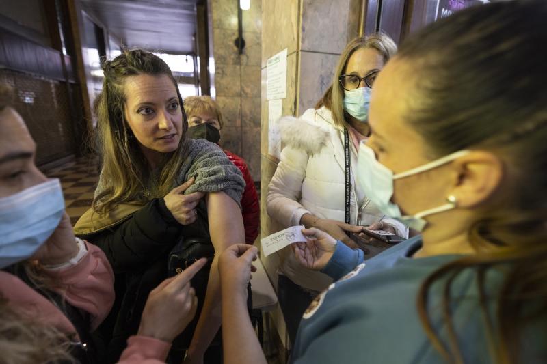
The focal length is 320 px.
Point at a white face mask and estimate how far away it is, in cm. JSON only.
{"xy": [383, 185], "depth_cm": 48.2}
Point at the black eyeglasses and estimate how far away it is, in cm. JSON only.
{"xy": [357, 80], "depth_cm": 93.8}
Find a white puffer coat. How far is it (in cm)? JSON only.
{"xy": [316, 184], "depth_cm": 98.4}
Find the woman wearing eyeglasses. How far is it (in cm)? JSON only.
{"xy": [327, 170], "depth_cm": 96.0}
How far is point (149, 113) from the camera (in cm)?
82.8
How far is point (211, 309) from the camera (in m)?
0.717
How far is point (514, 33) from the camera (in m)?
0.364
